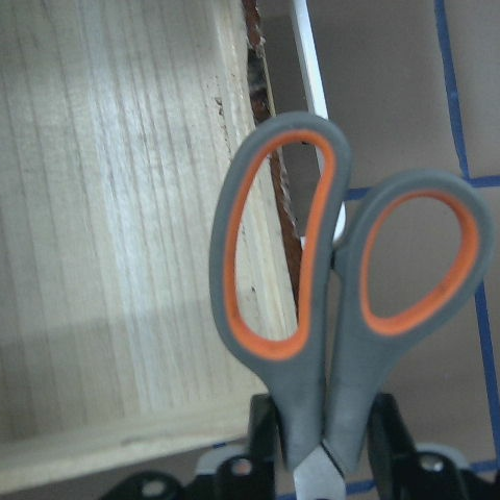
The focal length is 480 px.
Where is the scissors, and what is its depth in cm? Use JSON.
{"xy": [323, 426], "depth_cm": 14.9}
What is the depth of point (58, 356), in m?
0.273
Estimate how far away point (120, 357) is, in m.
0.279
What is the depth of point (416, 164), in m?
0.421
